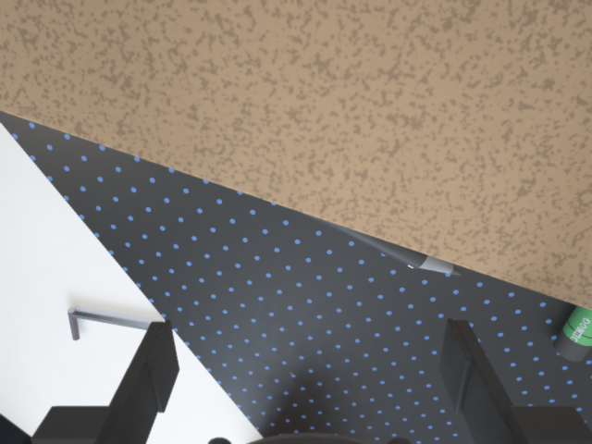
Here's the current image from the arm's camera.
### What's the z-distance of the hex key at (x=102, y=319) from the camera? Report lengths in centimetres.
25.1 cm

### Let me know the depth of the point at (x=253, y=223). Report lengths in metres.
0.211 m

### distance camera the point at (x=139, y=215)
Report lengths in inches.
8.5 in

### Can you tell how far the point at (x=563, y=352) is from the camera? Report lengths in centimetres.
21.2 cm

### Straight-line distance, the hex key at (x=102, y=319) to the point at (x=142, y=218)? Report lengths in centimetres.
7.8 cm

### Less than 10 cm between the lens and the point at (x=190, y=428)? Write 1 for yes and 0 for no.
0

